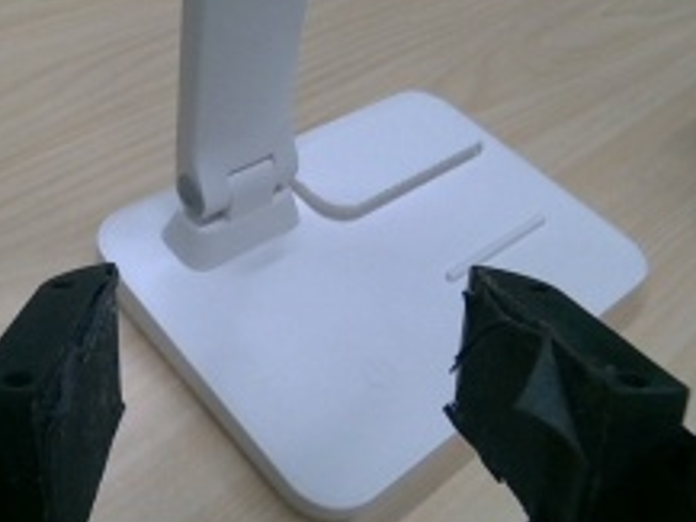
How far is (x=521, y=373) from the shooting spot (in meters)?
0.093

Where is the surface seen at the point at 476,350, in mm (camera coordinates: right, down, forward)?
(18, 13, 104)

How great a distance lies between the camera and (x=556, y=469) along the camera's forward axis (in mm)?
84

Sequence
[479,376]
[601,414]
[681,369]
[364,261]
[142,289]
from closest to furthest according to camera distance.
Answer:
[601,414]
[479,376]
[142,289]
[364,261]
[681,369]

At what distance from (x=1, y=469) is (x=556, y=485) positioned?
0.062 metres

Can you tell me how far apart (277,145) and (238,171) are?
0.049 ft

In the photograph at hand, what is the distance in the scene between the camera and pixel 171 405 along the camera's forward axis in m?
0.198

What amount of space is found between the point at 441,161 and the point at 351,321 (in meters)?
0.096

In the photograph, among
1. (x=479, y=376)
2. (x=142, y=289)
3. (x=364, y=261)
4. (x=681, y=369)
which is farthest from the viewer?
(x=681, y=369)

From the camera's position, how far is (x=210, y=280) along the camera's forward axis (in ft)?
0.698

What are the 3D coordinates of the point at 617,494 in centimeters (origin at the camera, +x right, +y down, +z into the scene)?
(2.8, 2.5, 7.8)

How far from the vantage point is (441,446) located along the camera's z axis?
0.194m

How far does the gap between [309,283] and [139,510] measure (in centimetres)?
8.6

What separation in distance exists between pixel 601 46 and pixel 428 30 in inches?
3.95

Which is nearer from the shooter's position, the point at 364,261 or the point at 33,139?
the point at 364,261

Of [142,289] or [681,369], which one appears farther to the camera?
[681,369]

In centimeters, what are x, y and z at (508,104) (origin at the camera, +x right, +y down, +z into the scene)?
(7.5, -7.6, 35.7)

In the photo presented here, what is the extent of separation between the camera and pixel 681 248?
30.3 centimetres

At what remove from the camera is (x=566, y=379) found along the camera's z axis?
8.4 cm

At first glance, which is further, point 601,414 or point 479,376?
point 479,376

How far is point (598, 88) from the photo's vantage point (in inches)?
15.10

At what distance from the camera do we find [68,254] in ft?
0.752

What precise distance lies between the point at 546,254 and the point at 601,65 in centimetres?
18.5
